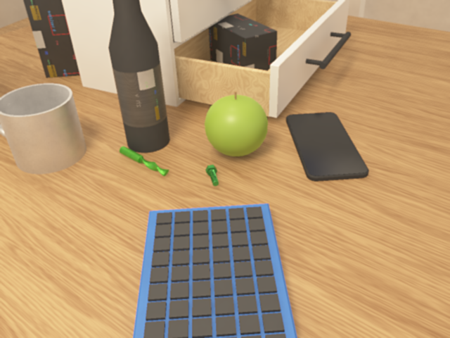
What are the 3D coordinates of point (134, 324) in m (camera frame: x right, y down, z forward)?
(-0.074, 0.127, 0.354)

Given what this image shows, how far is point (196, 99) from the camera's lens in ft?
2.239

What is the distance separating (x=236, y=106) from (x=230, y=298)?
245 mm

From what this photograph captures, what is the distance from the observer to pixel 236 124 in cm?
51.9

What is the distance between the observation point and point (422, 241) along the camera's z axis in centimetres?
43.4

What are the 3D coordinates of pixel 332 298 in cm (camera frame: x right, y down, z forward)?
(9.5, 11.4, 38.2)

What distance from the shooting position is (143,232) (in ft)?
1.503

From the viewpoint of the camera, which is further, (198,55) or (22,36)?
(22,36)

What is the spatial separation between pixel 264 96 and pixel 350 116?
0.136 metres

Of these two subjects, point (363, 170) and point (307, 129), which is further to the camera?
point (307, 129)

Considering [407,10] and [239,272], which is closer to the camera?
[239,272]

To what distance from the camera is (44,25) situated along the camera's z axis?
2.448 feet

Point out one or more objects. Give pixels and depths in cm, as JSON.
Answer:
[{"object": "phone", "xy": [325, 147], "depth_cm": 56.4}, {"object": "box", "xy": [242, 43], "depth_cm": 69.5}]

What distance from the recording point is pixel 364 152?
0.567 m

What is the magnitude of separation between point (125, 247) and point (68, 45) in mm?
479

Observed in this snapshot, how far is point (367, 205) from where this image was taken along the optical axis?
0.482 meters

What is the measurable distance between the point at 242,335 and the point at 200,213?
148mm

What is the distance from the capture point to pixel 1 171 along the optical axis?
0.560 meters
